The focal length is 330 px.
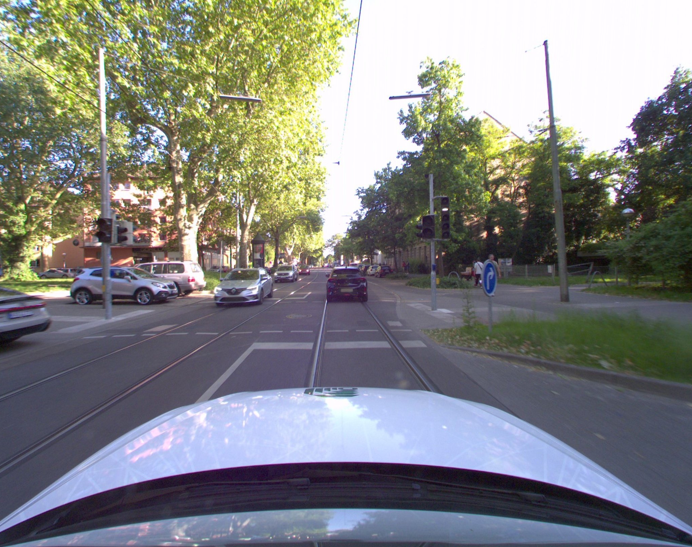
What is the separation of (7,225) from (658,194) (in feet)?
231

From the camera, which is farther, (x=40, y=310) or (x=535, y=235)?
(x=535, y=235)

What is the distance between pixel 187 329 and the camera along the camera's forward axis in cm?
773

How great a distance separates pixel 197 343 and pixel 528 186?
3466cm

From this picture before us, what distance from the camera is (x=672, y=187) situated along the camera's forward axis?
24.8 meters

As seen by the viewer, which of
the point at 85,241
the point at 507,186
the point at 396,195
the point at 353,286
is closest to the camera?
the point at 353,286

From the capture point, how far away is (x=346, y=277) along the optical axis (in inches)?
506

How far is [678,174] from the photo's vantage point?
2329 centimetres

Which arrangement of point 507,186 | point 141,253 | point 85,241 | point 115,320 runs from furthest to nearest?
point 141,253
point 85,241
point 507,186
point 115,320

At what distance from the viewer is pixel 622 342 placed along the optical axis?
15.9 feet

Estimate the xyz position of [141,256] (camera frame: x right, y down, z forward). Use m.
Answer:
(-36.83, -3.05, 56.55)

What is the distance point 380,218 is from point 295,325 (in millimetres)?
25207

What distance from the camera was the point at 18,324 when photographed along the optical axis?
19.2 ft

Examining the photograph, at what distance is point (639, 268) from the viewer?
46.6ft

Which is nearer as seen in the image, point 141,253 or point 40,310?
point 40,310

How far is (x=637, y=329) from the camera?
4.99m

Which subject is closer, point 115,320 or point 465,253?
point 115,320

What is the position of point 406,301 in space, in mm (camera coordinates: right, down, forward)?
(2392, 1094, 13463)

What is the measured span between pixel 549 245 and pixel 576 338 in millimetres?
33975

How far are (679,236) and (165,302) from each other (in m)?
20.0

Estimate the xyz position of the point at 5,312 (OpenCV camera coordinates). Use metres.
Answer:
(-6.32, 0.72, 5.71)

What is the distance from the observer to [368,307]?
37.3ft

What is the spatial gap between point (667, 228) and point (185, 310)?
18694 mm
